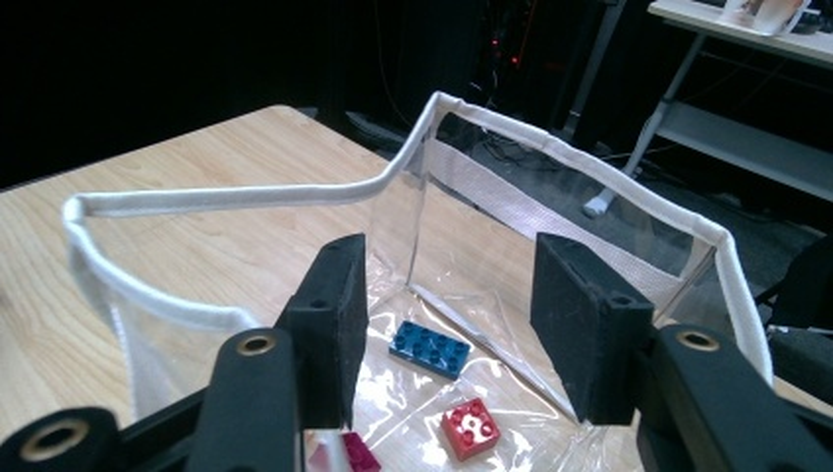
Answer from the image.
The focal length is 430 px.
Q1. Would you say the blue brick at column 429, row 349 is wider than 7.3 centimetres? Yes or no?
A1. No

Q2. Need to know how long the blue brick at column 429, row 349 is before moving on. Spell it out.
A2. Six centimetres

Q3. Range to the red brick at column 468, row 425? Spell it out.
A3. Thirty-one centimetres

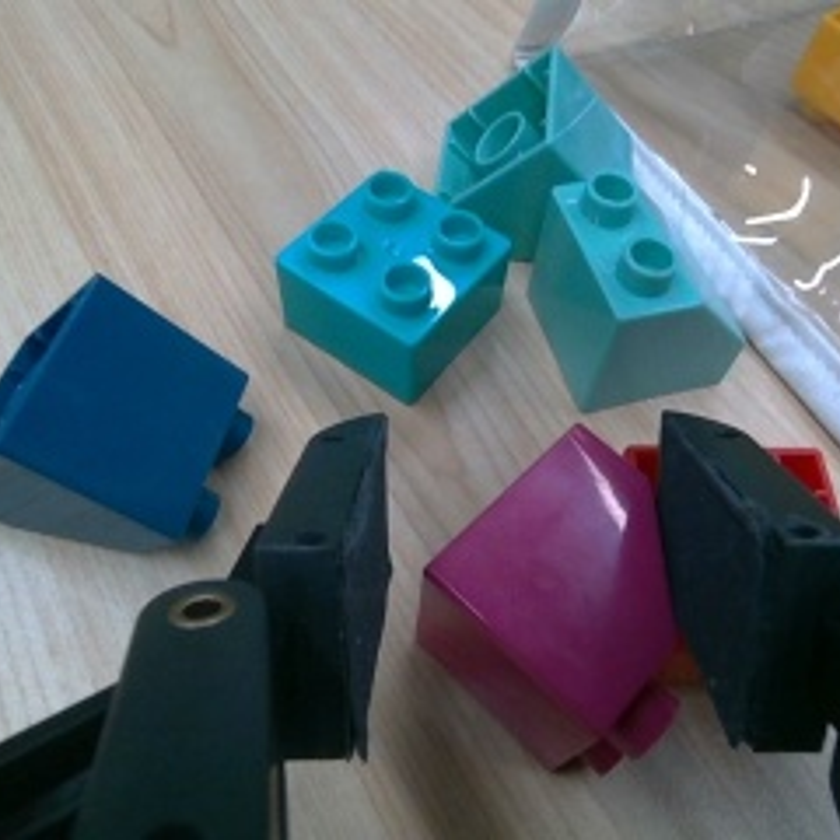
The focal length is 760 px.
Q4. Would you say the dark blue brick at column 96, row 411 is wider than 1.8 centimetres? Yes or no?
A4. Yes

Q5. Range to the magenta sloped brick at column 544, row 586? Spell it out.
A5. Nine centimetres

